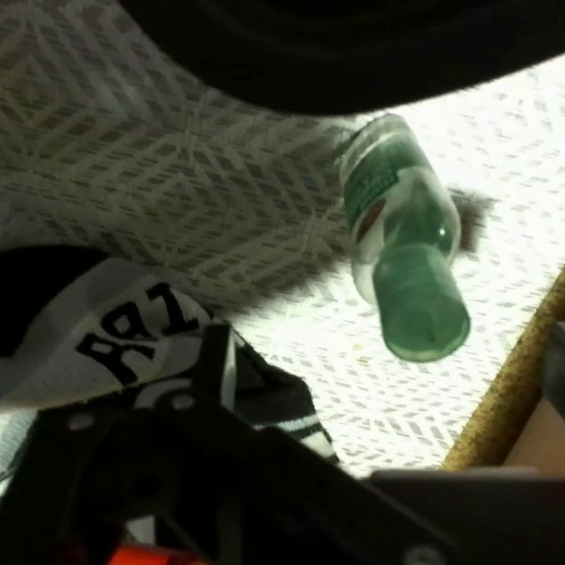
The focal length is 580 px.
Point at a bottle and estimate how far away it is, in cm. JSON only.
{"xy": [401, 213], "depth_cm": 17.0}
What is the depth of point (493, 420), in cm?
33.1
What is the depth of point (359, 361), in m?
0.306
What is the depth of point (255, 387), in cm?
28.3
